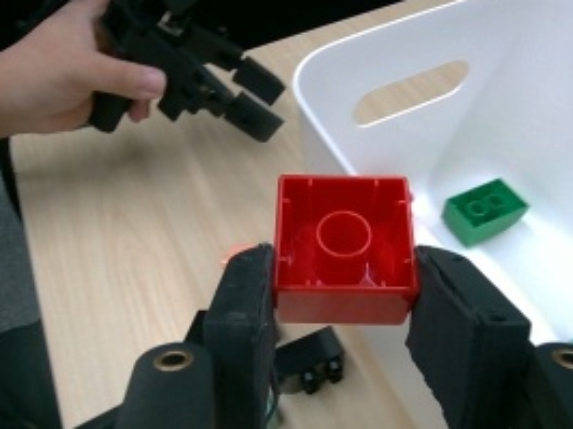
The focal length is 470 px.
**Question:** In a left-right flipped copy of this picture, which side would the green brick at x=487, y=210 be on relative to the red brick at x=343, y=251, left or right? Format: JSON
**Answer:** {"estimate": "left"}

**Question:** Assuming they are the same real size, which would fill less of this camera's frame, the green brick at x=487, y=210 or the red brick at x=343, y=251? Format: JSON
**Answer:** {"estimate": "the green brick"}

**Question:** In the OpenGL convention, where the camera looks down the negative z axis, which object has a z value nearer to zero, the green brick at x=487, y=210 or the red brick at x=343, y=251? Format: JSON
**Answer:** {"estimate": "the red brick"}

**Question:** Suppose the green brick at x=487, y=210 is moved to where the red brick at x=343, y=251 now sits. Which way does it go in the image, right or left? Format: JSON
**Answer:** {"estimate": "left"}

